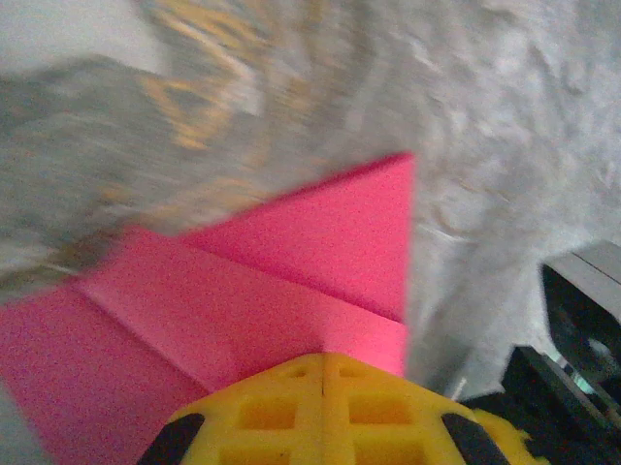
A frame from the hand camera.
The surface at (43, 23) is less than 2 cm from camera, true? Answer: No.
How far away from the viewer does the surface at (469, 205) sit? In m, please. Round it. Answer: 0.14
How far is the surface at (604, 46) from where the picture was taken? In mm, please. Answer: 195
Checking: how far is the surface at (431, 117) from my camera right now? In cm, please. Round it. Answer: 11
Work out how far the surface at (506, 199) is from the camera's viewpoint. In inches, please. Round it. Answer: 6
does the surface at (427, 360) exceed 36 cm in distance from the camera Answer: No.
